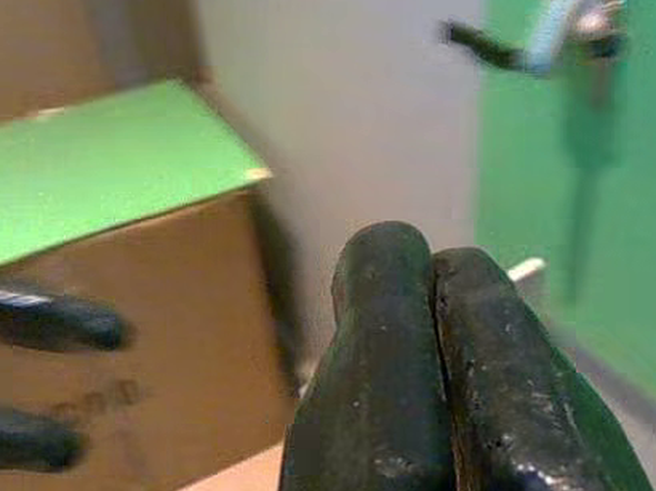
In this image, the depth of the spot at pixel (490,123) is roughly 41 centimetres.
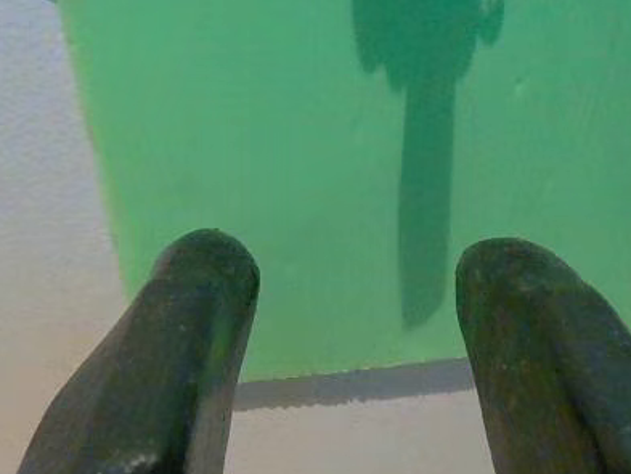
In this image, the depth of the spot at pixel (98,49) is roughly 17 centimetres.
